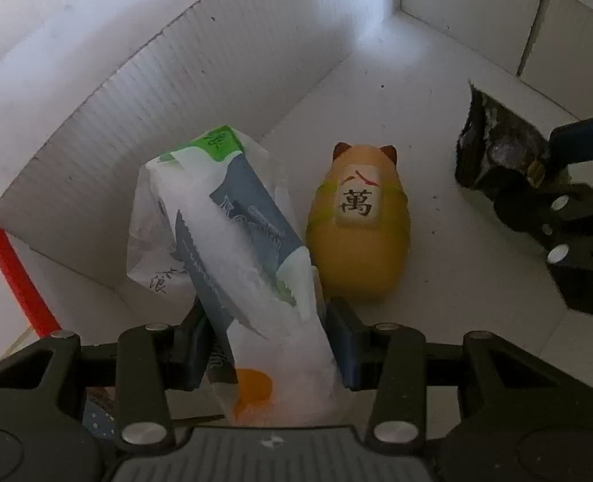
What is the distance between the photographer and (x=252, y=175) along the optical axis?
0.449ft

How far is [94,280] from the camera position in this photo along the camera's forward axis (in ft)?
0.698

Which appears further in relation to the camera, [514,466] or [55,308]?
[55,308]

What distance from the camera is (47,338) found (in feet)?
0.289

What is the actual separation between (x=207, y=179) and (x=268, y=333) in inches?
2.07

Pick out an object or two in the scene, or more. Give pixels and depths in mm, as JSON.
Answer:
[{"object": "box", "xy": [218, 11], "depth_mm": 164}, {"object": "white snack bag", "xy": [218, 247], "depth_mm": 126}, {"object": "yellow cat figurine", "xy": [359, 224], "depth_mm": 174}]

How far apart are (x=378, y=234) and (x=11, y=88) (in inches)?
14.02

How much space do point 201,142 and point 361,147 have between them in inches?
3.19

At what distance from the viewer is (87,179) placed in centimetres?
16.8

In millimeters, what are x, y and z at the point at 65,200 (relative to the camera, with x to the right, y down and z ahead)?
(-99, -16, 165)

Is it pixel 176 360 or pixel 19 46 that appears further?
pixel 19 46

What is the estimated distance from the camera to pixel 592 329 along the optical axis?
0.599 feet

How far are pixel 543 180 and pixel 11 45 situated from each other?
3.883ft

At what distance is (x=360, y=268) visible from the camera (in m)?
0.173

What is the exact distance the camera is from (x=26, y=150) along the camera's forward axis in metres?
0.285

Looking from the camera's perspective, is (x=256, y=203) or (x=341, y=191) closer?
(x=256, y=203)

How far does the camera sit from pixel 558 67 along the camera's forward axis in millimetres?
202

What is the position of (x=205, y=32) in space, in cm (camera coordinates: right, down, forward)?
(-3.9, -8.9, 16.6)
